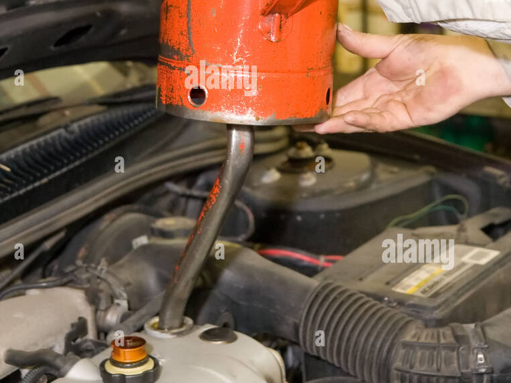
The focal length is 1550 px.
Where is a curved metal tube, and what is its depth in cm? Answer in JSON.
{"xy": [207, 224], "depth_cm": 119.4}
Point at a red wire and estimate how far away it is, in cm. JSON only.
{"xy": [300, 257], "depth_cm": 152.3}
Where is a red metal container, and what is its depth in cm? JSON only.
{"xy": [237, 9], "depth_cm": 110.5}
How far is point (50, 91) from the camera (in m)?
1.663
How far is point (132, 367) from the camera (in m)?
1.158
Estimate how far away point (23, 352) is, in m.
1.212
